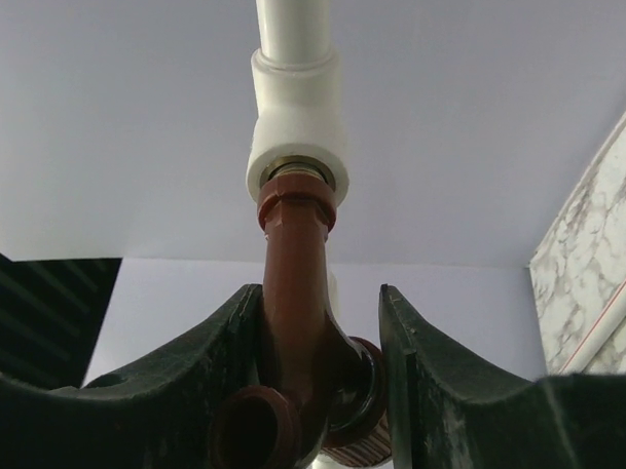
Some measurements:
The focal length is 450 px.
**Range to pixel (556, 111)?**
about 60.0cm

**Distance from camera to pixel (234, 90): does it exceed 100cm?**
no

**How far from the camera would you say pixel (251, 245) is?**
about 96.3cm

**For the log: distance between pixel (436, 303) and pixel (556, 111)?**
about 48.0cm

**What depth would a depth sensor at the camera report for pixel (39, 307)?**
about 237.7cm

